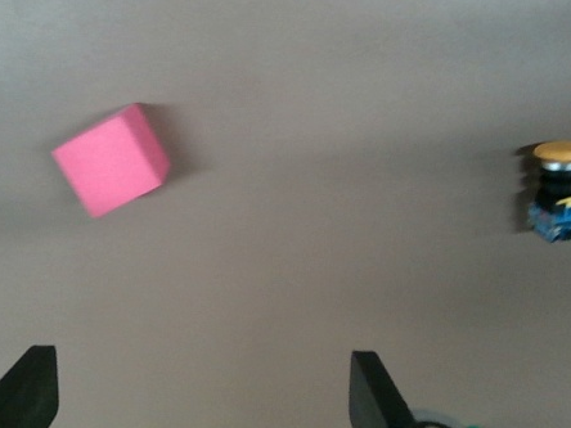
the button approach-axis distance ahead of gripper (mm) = 241
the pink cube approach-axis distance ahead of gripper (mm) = 205
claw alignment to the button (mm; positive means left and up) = (-273, 40)
